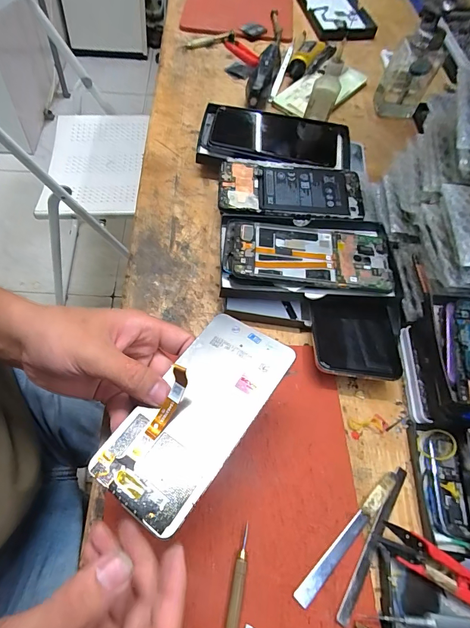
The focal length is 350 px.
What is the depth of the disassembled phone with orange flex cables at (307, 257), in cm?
36.4
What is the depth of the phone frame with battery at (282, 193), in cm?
40.4
